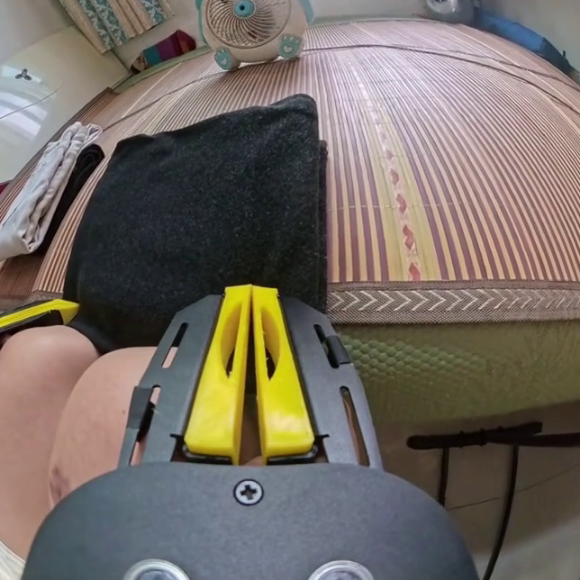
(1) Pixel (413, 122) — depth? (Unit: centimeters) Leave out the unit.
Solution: 30.5
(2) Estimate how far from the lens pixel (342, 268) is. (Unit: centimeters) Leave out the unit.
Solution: 23.4
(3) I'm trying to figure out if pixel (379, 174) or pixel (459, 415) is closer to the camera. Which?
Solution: pixel (459, 415)
